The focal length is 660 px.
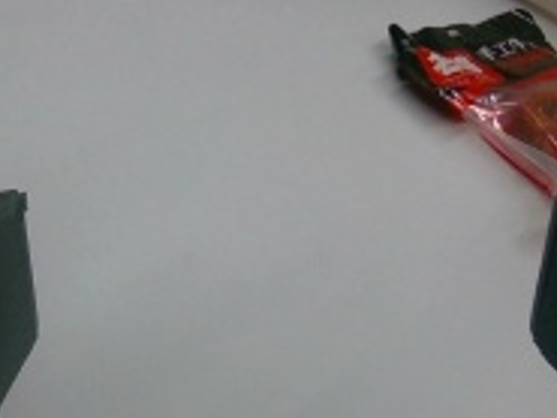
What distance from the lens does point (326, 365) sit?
8.94 inches

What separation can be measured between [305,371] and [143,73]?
0.171 m

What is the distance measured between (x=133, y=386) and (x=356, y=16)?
0.258 m

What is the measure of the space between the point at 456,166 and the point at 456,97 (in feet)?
0.126

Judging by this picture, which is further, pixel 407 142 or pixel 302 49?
pixel 302 49

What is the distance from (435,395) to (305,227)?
3.29 inches

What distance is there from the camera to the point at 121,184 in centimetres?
26.8

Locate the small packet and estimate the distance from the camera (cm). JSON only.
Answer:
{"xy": [549, 103], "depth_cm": 31.8}

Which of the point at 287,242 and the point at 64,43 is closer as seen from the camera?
the point at 287,242

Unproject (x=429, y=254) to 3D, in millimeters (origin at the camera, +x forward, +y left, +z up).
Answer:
(270, -61, -19)

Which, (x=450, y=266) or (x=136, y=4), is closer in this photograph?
(x=450, y=266)

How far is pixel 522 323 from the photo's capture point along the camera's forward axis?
0.834ft

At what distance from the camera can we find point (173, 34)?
34.4 cm

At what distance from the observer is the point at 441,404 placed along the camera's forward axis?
0.224 meters

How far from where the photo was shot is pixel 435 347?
240mm

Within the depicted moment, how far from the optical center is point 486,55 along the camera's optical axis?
1.193 feet

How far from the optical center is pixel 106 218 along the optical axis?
0.255 metres

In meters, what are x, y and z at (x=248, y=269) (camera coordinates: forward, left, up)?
(0.250, 0.012, -0.023)
